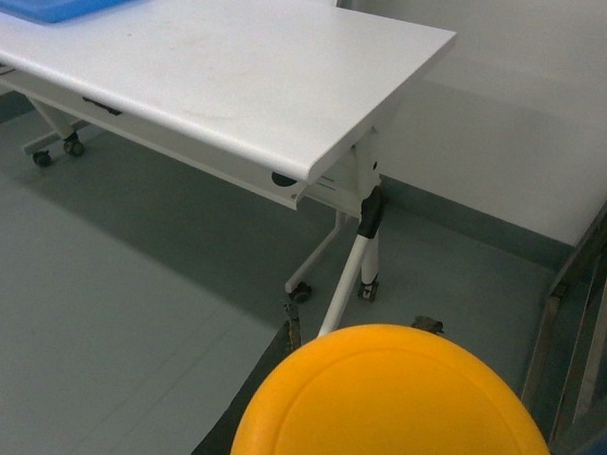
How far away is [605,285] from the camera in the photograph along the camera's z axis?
86.8 centimetres

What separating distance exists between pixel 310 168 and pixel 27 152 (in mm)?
1600

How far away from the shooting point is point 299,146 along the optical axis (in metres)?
0.495

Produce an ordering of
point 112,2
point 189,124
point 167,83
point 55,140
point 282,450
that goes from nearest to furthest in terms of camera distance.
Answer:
point 282,450 → point 189,124 → point 167,83 → point 112,2 → point 55,140

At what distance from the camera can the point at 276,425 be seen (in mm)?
72

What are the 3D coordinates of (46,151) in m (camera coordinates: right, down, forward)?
(-1.001, -0.296, 1.696)

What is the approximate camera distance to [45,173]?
167.1 cm

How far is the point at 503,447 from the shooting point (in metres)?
0.066

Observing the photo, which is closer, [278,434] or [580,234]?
[278,434]

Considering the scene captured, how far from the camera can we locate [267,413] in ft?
0.240

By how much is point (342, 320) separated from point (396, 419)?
3.718ft

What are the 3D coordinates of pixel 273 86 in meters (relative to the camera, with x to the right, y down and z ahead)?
(-0.042, -0.196, 0.602)

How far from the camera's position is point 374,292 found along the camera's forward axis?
1199 millimetres

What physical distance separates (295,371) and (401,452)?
0.070 feet

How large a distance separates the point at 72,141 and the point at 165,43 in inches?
48.25

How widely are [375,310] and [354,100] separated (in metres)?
0.758

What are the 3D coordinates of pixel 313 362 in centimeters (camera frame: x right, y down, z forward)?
(0.2, 2.3, 7.5)

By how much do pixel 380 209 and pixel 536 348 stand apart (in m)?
0.568

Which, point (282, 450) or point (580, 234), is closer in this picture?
point (282, 450)

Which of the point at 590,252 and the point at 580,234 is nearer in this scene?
the point at 590,252

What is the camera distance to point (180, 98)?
574 millimetres

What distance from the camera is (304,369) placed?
7.5 cm

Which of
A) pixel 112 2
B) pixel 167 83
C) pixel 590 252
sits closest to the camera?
pixel 167 83
